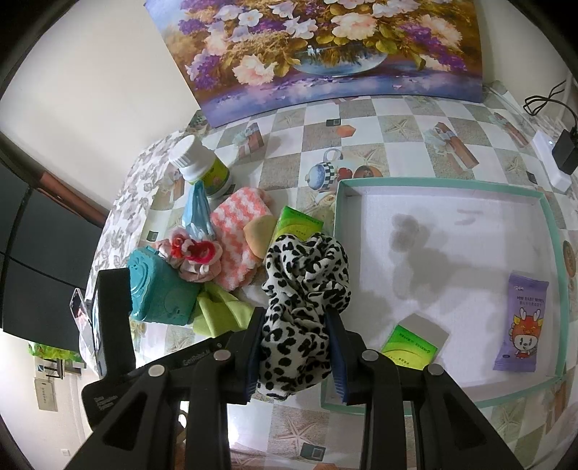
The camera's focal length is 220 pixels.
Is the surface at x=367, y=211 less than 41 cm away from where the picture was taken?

yes

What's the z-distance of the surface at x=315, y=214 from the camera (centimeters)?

26.8 cm

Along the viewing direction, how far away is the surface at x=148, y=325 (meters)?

0.297 m

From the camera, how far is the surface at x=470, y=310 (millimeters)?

167 mm

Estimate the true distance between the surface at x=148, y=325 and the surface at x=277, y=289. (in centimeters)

31.0 cm

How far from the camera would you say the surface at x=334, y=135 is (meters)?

0.304 m

